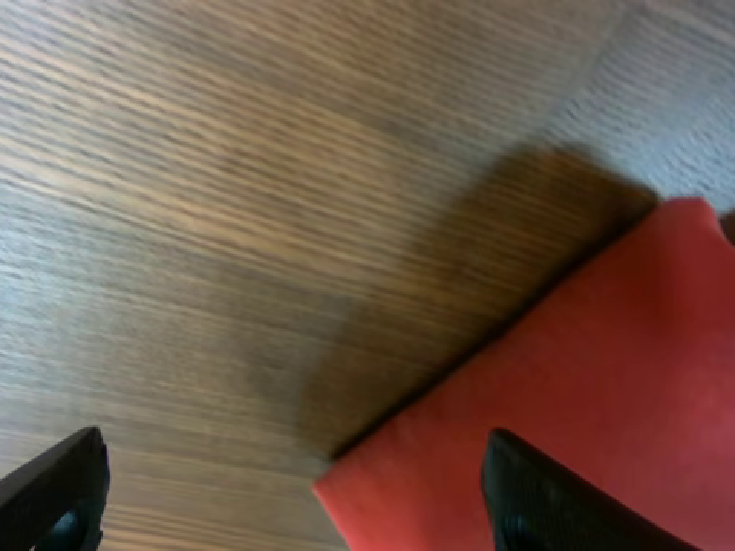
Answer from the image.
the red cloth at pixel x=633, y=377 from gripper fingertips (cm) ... 11
